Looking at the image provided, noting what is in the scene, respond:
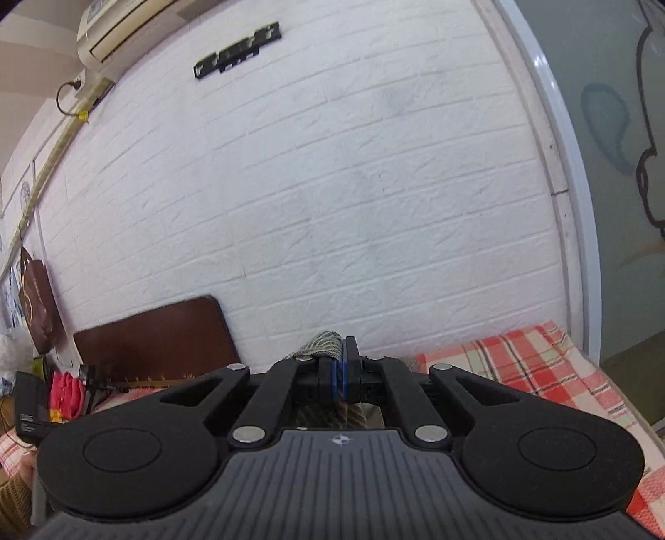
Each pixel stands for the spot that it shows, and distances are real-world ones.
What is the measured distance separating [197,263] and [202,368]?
0.284m

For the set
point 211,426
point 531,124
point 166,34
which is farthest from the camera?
point 166,34

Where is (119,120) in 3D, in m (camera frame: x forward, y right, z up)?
(0.673, -0.671, 0.454)

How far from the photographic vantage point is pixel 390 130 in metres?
0.563

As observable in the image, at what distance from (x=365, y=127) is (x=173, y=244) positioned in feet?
1.775

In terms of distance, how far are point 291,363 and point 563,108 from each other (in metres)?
0.677

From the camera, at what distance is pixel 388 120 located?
55.9 cm

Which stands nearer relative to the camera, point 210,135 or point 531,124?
point 531,124

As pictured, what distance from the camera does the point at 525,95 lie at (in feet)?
1.557

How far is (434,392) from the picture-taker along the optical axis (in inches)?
3.28

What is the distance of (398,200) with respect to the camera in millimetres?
589

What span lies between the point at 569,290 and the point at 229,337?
796 mm

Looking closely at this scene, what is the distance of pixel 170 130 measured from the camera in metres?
0.648

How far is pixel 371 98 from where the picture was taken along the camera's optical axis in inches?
21.85

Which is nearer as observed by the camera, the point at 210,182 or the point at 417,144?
the point at 417,144

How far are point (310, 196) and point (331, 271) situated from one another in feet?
0.529

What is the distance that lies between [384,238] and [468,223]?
0.562 feet

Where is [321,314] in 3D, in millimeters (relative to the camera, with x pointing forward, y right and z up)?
(667, -44, -94)

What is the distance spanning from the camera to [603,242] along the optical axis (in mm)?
487

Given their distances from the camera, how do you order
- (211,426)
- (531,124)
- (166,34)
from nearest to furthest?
(211,426), (531,124), (166,34)

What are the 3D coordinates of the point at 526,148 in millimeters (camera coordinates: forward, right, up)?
(514, 374, 249)

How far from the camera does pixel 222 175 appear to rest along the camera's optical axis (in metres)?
0.646
